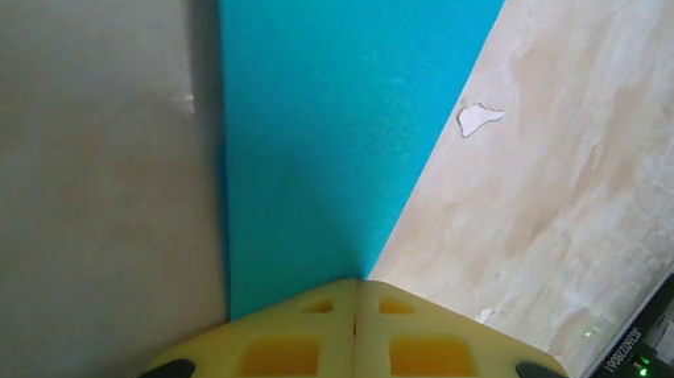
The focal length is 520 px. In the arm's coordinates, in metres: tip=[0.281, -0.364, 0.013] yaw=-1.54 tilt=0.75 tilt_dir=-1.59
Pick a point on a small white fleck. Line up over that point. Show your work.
Small white fleck: pixel (476, 117)
Where the gripper would land: (347, 301)
Gap right in the image: about 0.034 m
Gap up in the image: about 0.026 m
Image right, in the arm's axes = (cos(yaw), sin(yaw)) = (cos(-1.54), sin(-1.54)) = (0.031, -1.000)
Image up, in the arm's axes = (-sin(yaw), cos(yaw)) = (1.000, 0.031)
Move = gap right * image right + gap up * image up = 0.034 * (0.031, -1.000) + 0.026 * (1.000, 0.031) = (0.027, -0.033) m
Goal = tip + move = (0.281, -0.364) + (0.027, -0.033) = (0.308, -0.397) m
Distance to move = sqrt(0.027^2 + (-0.033)^2) = 0.043 m
Lined up before the move (within 0.02 m)? 0.043 >= 0.02, so no
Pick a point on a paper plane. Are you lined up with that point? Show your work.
Paper plane: pixel (344, 20)
Where the gripper would land: (347, 301)
Gap right in the image: about -0.004 m
Gap up in the image: about 0.054 m
Image right, in the arm's axes = (cos(yaw), sin(yaw)) = (cos(-1.54), sin(-1.54)) = (0.031, -1.000)
Image up, in the arm's axes = (-sin(yaw), cos(yaw)) = (1.000, 0.031)
Move = gap right * image right + gap up * image up = -0.004 * (0.031, -1.000) + 0.054 * (1.000, 0.031) = (0.054, 0.006) m
Goal = tip + move = (0.281, -0.364) + (0.054, 0.006) = (0.335, -0.358) m
Distance to move = sqrt(0.054^2 + 0.006^2) = 0.054 m
Lined up (within 0.02 m)? 0.054 >= 0.02, so no
